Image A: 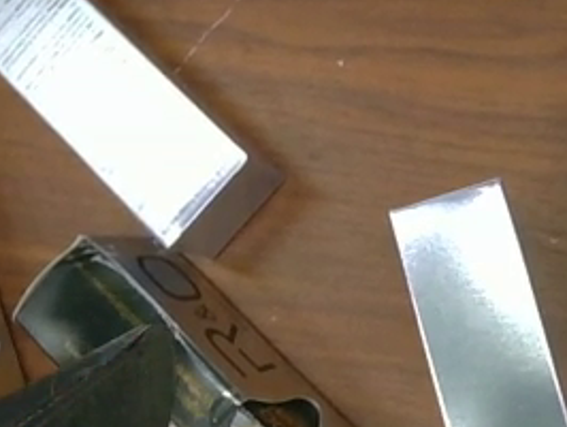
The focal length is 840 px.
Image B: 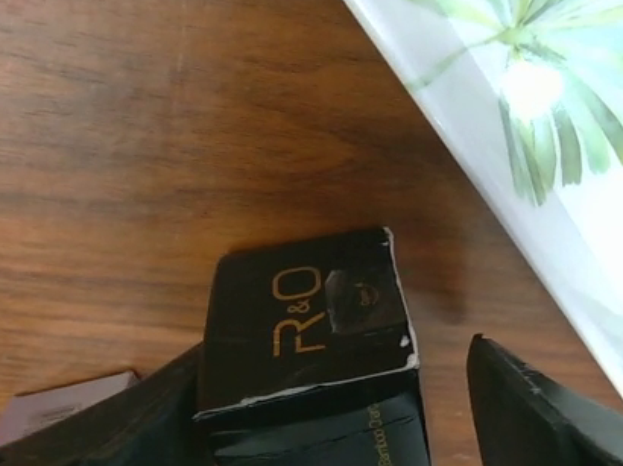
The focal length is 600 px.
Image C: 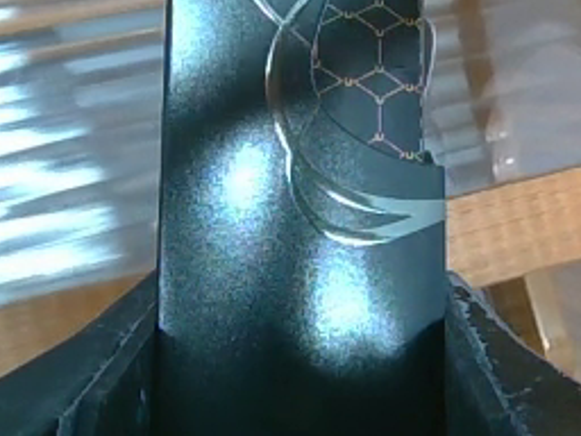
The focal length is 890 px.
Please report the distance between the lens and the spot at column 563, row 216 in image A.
0.289 metres
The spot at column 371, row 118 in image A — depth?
0.319 metres
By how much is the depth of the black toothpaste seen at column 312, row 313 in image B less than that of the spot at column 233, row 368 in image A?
0.165 metres
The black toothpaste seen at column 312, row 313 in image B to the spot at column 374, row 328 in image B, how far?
0.014 metres
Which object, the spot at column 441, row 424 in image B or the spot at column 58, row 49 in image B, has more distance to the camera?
the spot at column 441, row 424 in image B
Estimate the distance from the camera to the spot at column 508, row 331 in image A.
0.248 metres
